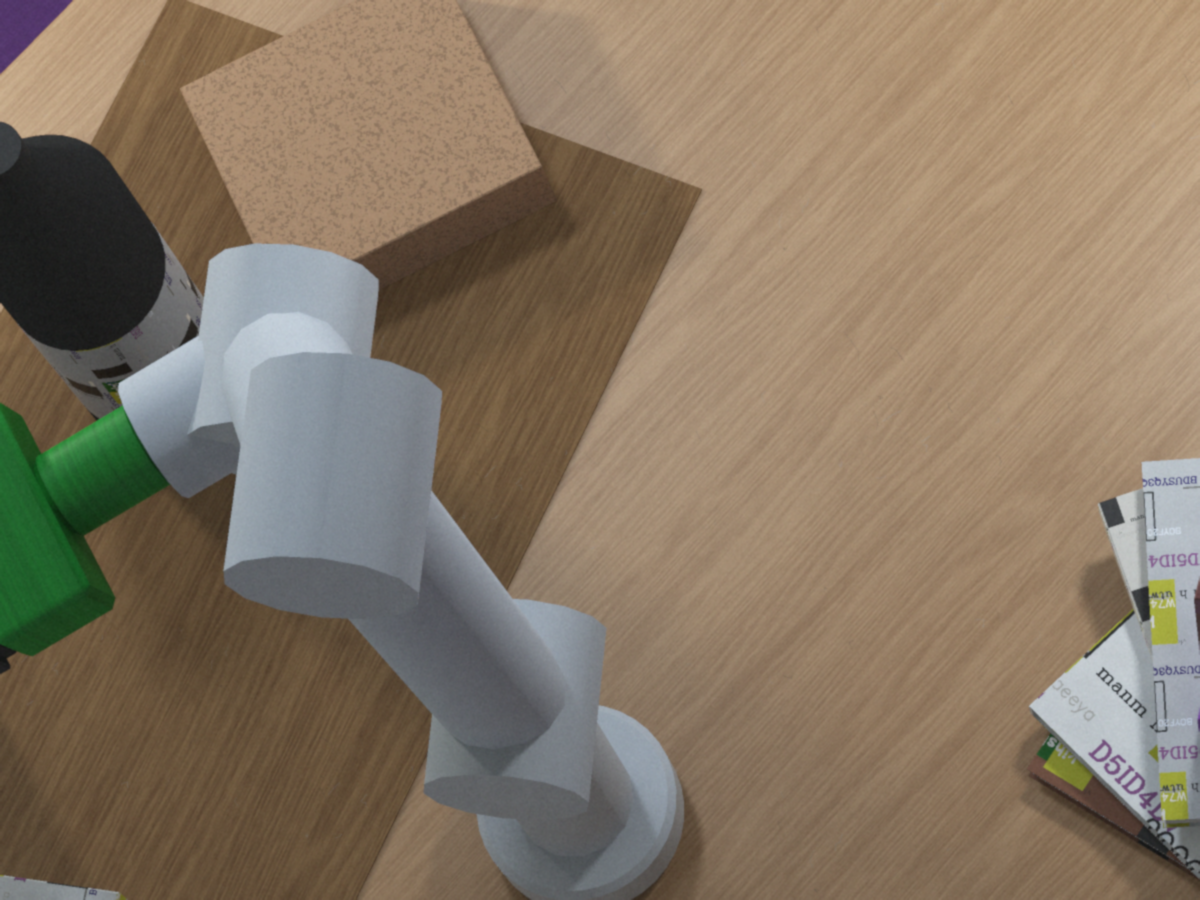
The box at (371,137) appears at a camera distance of 7.2 feet.
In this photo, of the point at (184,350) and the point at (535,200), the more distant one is the point at (535,200).
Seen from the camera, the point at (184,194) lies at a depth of 7.4 feet.
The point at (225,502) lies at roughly 7.2 feet from the camera.
